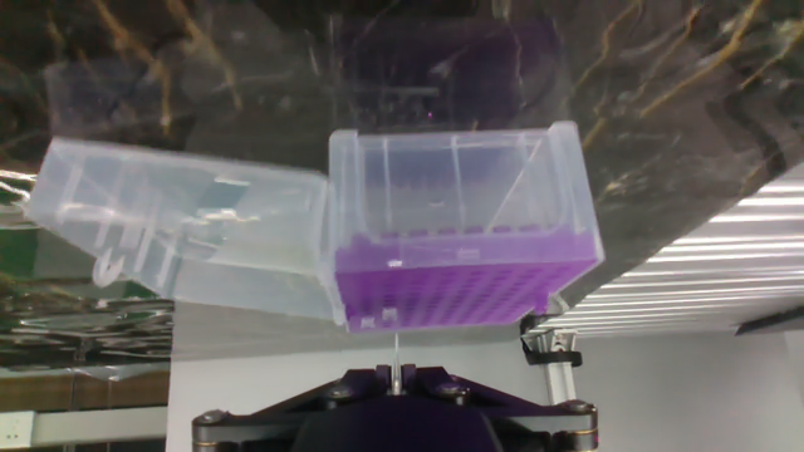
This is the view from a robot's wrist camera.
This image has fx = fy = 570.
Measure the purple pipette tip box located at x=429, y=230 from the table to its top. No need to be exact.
2 inches
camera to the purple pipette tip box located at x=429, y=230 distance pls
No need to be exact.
6 inches
